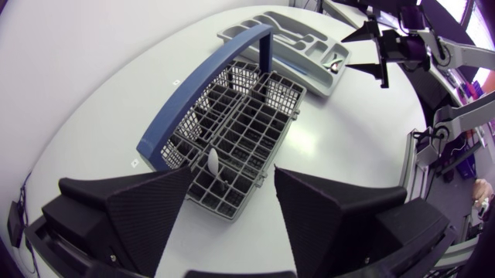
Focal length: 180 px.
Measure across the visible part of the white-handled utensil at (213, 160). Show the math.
Real span ≈ 2.9 cm
Opposite edges: (213, 148), (213, 174)
Span in the image = 174 - 148 = 26 px
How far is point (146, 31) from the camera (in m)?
0.509
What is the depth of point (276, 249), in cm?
23.4
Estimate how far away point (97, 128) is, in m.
0.367
